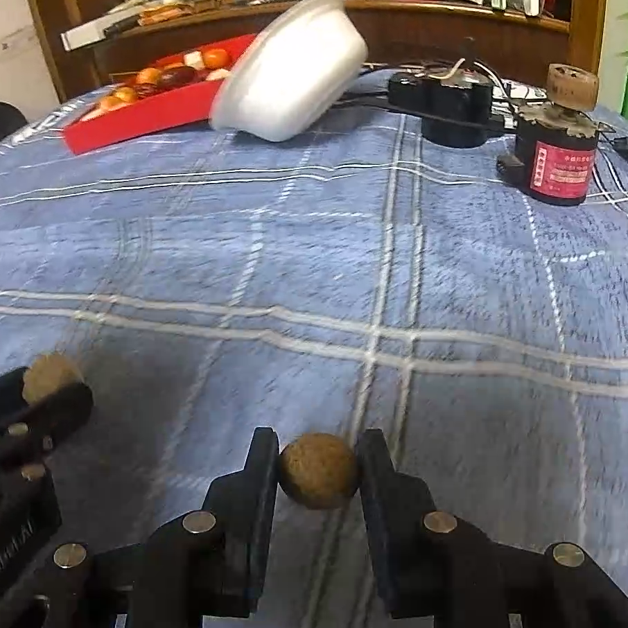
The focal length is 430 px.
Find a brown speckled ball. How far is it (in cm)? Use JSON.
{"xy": [319, 472], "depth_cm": 10.1}
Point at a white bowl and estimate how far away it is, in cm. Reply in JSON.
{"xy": [299, 66], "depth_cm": 23.5}
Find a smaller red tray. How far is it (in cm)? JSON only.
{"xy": [180, 106], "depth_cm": 32.8}
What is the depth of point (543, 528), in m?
0.115
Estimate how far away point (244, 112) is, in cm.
26.3
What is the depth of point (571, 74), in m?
0.173
